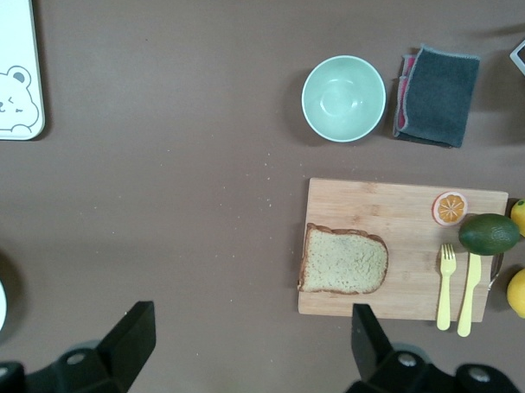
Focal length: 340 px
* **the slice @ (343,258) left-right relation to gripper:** right
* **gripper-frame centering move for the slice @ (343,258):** right: 119 millimeters; down: 95 millimeters
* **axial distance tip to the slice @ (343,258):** 367 millimeters
